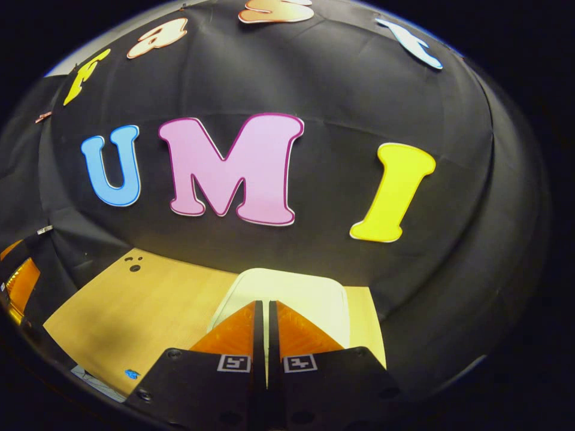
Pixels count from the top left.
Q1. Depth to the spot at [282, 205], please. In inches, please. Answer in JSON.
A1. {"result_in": 18.0}

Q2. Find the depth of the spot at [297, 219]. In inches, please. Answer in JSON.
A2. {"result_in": 19.0}

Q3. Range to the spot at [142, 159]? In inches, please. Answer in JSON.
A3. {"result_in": 15.7}

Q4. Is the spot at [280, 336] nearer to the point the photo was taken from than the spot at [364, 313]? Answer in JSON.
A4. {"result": true}

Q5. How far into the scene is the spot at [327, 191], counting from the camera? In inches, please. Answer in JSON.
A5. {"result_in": 16.9}

